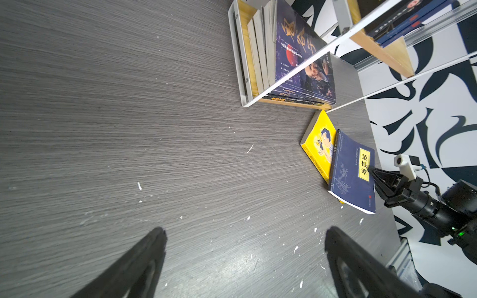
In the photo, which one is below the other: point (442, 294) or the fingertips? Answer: In the photo, point (442, 294) is below the fingertips.
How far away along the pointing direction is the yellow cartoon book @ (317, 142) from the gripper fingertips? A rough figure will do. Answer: About 0.32 meters, forward only.
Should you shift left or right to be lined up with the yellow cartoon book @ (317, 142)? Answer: Right for the yellow cartoon book @ (317, 142).
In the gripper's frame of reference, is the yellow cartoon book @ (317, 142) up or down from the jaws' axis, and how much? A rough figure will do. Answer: Move 0.11 meters down.
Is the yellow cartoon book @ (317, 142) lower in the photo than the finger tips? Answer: No.
